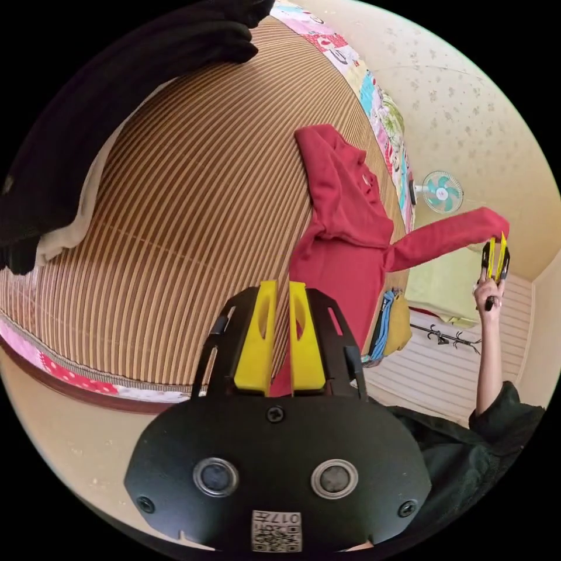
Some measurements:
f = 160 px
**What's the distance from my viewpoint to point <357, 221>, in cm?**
39.8cm

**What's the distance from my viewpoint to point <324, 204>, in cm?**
30.8cm

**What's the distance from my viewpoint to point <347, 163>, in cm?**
34.1cm

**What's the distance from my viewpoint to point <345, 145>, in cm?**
33.5cm

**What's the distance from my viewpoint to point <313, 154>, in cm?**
26.2cm

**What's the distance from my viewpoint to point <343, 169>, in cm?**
31.4cm

